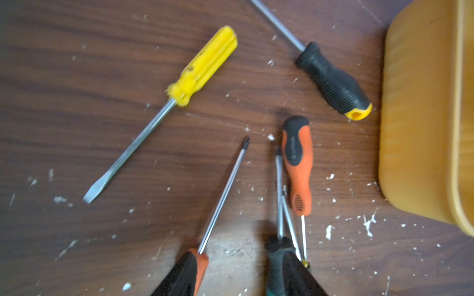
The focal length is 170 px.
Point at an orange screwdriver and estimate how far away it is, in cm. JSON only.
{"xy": [297, 143], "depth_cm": 14.2}
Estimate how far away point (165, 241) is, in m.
0.132
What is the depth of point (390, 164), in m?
0.177
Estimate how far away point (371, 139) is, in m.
0.196
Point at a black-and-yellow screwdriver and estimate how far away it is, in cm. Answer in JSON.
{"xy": [343, 93], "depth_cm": 15.9}
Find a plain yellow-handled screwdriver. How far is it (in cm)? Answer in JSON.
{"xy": [221, 45], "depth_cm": 13.0}
